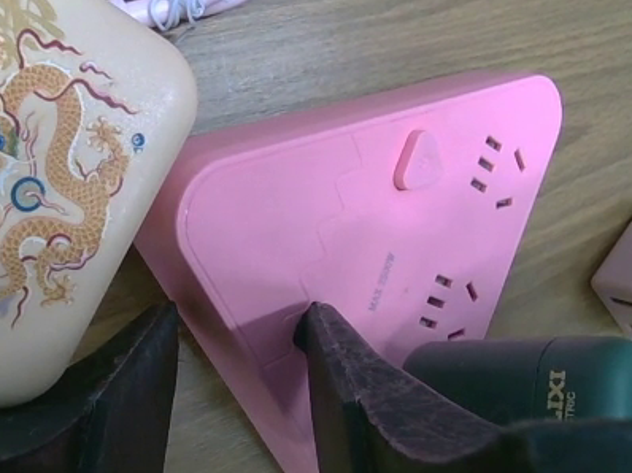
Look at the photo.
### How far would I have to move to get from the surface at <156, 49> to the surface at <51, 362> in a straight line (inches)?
approx. 1.8 inches

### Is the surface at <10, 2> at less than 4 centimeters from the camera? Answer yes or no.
no

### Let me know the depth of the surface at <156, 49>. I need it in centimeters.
approx. 8.7 centimeters

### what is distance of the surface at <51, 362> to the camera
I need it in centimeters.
approx. 8.5 centimeters

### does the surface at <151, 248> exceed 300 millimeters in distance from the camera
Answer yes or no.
no

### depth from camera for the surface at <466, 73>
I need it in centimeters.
approx. 20.2 centimeters

